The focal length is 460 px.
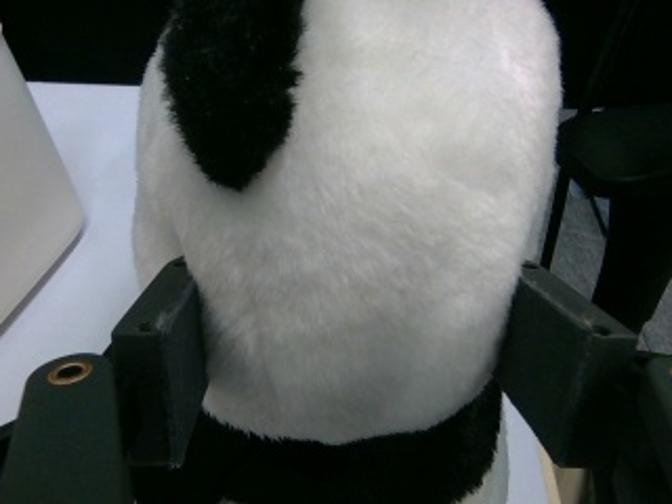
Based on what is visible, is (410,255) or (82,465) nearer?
(82,465)

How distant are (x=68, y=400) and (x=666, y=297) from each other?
1.386 m

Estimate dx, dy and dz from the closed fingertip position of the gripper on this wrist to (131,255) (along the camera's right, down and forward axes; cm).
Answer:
(-15.2, -0.5, 20.9)

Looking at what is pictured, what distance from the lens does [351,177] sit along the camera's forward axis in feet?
0.239

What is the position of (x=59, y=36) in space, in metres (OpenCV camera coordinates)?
(-0.317, -0.247, 0.501)

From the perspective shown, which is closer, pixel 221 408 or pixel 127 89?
pixel 221 408

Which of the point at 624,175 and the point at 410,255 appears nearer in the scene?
the point at 410,255

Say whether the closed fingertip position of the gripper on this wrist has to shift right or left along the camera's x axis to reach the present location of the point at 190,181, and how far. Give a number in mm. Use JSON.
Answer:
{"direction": "left", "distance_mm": 28}

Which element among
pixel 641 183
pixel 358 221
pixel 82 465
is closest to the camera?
pixel 82 465

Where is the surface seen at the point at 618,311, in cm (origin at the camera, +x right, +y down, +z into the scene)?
(30.8, 6.6, 51.5)

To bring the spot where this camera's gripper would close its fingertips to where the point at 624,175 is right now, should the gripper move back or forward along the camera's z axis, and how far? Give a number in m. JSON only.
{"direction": "forward", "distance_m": 0.233}

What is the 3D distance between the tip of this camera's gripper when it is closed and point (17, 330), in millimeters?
269

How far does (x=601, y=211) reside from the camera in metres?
1.344

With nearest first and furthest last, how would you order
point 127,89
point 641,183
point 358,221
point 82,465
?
point 82,465, point 358,221, point 641,183, point 127,89

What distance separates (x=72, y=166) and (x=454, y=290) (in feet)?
1.346

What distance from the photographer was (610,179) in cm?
34.7

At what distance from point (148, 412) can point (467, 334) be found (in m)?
0.056

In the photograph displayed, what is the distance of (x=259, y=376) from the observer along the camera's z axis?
0.084 metres

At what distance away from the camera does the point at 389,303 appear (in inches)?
3.06

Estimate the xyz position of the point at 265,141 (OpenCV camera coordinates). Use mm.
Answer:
(-11, -18, 72)

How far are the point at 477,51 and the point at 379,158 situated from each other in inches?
0.97

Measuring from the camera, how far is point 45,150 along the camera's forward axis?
281 mm

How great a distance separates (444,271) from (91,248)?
31.9cm

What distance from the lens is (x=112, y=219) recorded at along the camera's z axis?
34.7cm

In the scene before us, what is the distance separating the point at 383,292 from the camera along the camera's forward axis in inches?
3.04

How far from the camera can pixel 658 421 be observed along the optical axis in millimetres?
62
